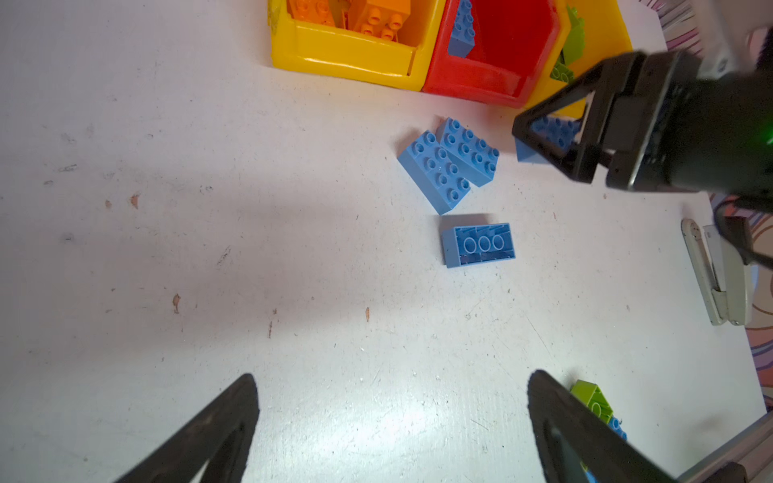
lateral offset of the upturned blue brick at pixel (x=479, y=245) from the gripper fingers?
Measured left/right from the fingertips, the upturned blue brick at pixel (x=479, y=245) sits 8.1cm to the right.
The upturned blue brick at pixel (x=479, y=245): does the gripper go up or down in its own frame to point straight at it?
For pointing at the upturned blue brick at pixel (x=479, y=245), the required vertical shift in the tool frame is down.
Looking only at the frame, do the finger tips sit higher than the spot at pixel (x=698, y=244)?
No.
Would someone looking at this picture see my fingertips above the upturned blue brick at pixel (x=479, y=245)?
No.
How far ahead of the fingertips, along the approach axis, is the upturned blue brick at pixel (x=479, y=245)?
In the pointing direction, the distance still to close between the jaws and the upturned blue brick at pixel (x=479, y=245) is 14.8cm.
